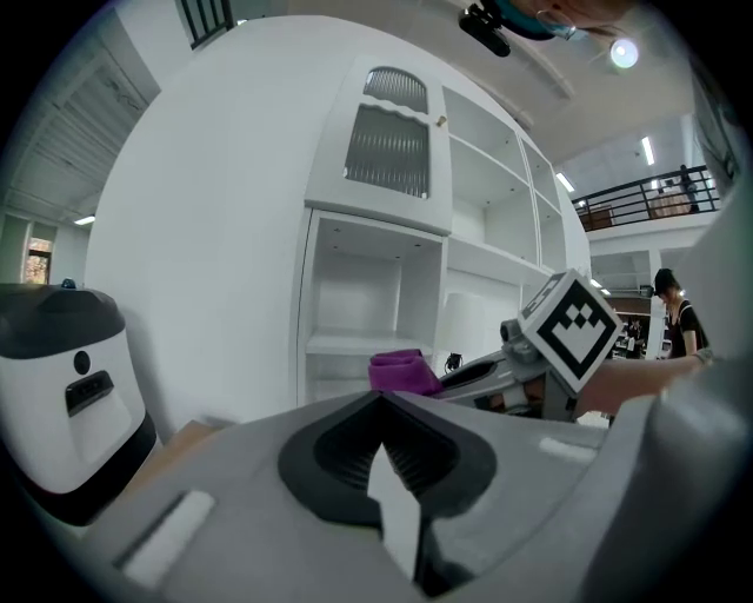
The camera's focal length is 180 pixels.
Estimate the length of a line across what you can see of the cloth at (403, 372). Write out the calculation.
Actual size: about 7.2 cm
Endpoints: (368, 372), (433, 372)
Size in pixels = 433 - 368 = 65 px
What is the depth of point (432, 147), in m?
0.330
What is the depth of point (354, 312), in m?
0.557
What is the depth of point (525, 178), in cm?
47.1
